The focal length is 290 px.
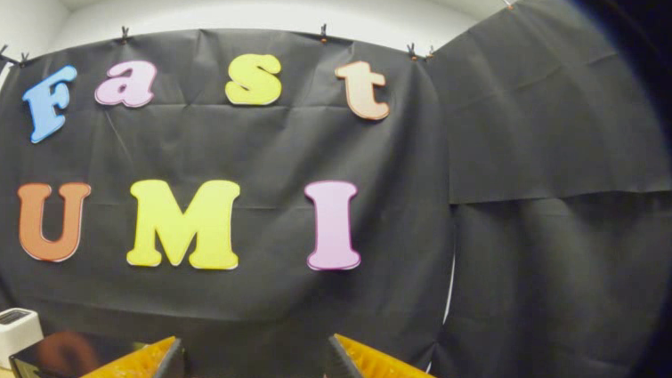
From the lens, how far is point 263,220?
28.95 inches

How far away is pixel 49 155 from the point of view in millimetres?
552

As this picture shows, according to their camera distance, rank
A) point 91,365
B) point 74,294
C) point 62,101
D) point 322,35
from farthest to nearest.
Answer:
point 322,35 → point 62,101 → point 74,294 → point 91,365

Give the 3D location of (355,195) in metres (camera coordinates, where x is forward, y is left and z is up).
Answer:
(0.820, -0.058, -0.019)

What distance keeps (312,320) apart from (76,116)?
1.082m

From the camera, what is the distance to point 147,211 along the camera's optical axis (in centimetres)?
64.0

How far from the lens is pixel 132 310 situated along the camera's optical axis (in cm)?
54.8

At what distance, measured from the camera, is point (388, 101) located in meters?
0.962

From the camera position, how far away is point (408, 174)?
89.9 cm

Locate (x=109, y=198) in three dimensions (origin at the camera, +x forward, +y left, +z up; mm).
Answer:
(605, 626, -7)

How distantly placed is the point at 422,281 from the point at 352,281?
0.235 metres

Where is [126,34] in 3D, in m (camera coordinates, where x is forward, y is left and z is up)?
(0.774, 0.766, 0.812)

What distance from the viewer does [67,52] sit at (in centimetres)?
65.1

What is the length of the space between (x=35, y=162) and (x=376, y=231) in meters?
1.143

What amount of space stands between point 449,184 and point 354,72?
0.543 meters

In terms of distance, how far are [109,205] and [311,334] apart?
71.9cm

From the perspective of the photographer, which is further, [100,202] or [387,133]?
[387,133]

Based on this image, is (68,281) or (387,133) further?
(387,133)

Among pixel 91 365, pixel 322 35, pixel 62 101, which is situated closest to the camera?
pixel 91 365

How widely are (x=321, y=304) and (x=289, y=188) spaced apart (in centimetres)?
37.9

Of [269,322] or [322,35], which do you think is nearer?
[269,322]

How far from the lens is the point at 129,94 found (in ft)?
2.319

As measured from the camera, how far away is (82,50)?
681 mm
